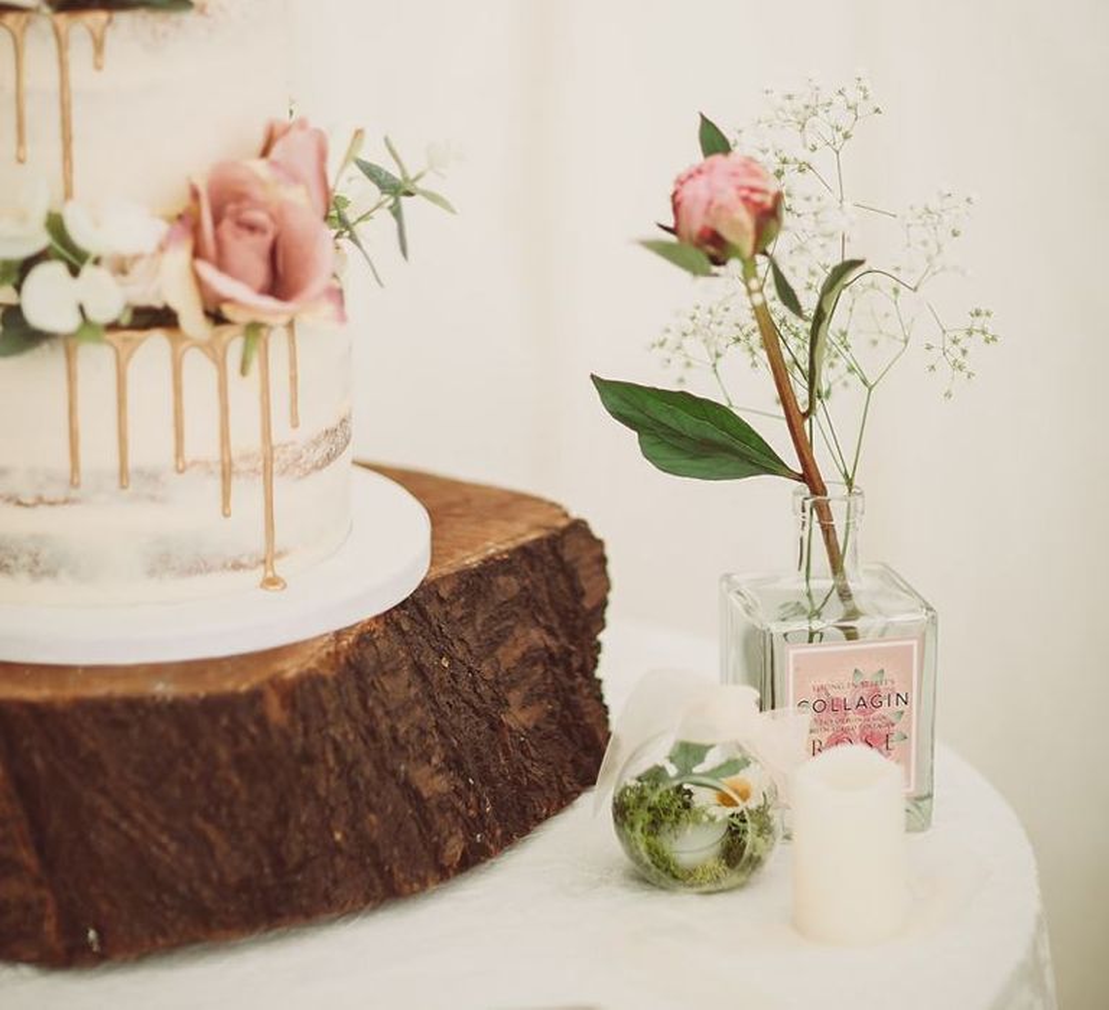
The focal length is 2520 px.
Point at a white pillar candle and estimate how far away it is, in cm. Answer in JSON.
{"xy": [849, 847], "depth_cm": 116.9}
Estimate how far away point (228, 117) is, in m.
1.17
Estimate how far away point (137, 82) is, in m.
1.14
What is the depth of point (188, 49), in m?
1.15
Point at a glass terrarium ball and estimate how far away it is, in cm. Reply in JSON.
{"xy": [696, 814], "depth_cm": 120.9}
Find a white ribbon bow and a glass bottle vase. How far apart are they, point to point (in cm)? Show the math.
White ribbon bow: at (703, 725), depth ≈ 120.2 cm
Glass bottle vase: at (839, 645), depth ≈ 125.0 cm
Gap in the image plane ≈ 7.8 cm
Depth gap = 125.0 - 120.2 = 4.8 cm
Total distance = √(gap in the image plane² + depth gap²) = √(7.8² + 4.8²) = 9.2 cm
